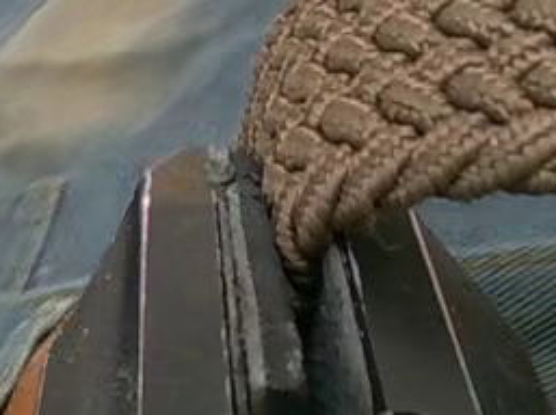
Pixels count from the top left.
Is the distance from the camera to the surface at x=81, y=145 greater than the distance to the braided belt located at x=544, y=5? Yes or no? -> Yes
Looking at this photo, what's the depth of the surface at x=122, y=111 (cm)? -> 27.4 cm or so.
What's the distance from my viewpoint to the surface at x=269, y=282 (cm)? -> Close to 6.9 cm.
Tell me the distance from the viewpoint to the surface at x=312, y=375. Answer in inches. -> About 2.9 in.
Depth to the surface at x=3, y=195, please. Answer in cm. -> Maybe 27.4 cm.
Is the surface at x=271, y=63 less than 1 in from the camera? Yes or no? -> No
